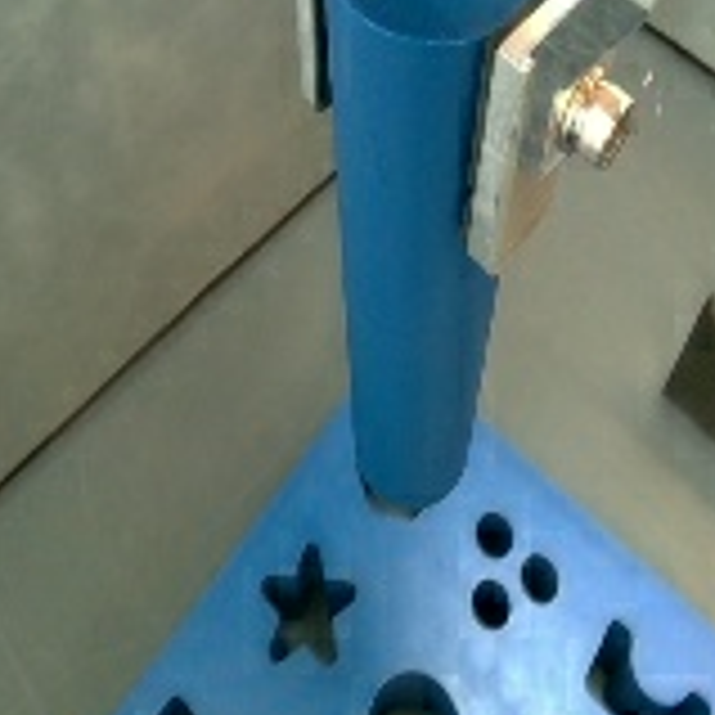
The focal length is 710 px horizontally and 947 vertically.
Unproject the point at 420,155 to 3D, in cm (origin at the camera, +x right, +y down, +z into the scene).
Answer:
(1.1, -2.7, 12.4)

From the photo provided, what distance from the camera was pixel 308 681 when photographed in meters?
0.324

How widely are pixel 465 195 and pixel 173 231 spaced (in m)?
0.354

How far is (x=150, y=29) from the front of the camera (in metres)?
0.429

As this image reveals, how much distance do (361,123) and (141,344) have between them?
1.173 feet

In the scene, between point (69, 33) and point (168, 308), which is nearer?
point (69, 33)

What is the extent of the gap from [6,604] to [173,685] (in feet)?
0.418

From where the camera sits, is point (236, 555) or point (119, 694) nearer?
point (236, 555)

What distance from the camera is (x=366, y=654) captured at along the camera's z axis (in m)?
0.328

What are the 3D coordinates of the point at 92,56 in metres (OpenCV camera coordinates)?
(-0.158, -0.135, 0.412)

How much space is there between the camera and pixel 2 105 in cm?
39.0

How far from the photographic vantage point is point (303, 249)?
1.617 feet

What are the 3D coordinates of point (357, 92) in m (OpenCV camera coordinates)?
(0.000, -0.035, 0.122)

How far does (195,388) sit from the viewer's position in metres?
0.446

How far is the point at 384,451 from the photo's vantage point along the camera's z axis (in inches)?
7.90

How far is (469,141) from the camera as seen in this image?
0.124 meters

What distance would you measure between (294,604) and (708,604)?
223 millimetres

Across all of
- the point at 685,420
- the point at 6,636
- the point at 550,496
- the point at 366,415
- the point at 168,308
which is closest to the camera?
the point at 366,415

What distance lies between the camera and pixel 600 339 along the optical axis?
1.499 ft

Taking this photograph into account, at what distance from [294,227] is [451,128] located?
0.389 m

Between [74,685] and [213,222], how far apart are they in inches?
8.77

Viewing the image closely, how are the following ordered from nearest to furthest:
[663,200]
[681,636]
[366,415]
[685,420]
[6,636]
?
[366,415] < [681,636] < [6,636] < [685,420] < [663,200]

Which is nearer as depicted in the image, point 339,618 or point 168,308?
point 339,618
